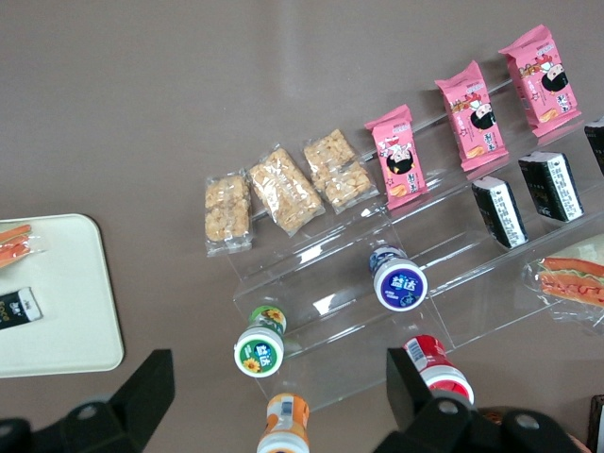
Q: Camera-to-point at 424,64 range? Tell me briefly.
A: Roughly 50.1 cm.
Q: Camera-to-point at 178,89 range? Tell me briefly.
A: Roughly 52.2 cm.
Q: Camera-to-point at 356,89 range? Tell me briefly.
A: Roughly 51.1 cm.
Q: Camera-to-point at 183,411 range? Tell me briefly.
A: Roughly 62.0 cm.
